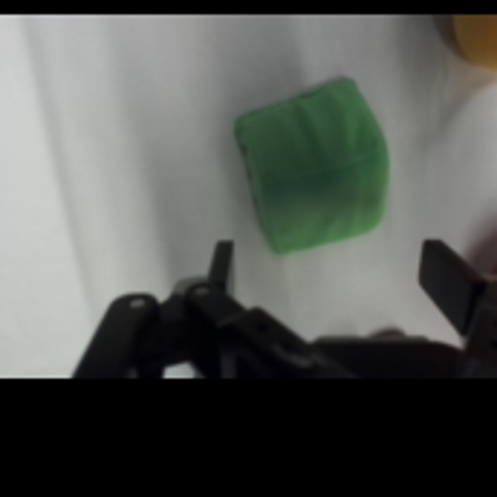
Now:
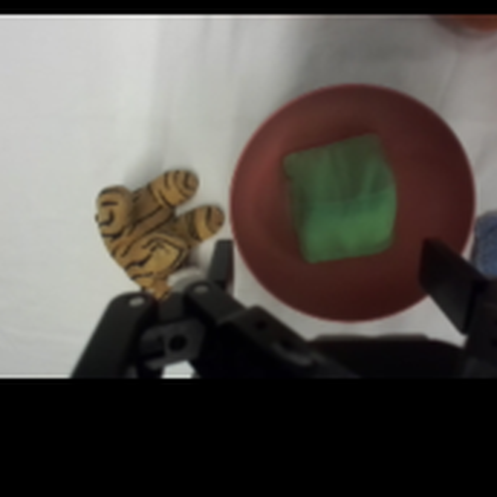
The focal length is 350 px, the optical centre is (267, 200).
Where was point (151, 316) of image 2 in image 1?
on the gripper
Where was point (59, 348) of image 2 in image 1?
out of view
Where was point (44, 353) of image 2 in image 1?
out of view
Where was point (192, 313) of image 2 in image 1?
on the gripper
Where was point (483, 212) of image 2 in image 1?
out of view
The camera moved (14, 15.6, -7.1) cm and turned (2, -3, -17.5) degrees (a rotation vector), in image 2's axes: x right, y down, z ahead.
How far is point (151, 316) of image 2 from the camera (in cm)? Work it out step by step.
Same point in image 1: it moves with the camera, so can't triangulate
Depth by eye ≈ 10.1 cm
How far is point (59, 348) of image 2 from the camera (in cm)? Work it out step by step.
Same point in image 1: out of view, so can't triangulate
Depth by eye ≈ 35.2 cm
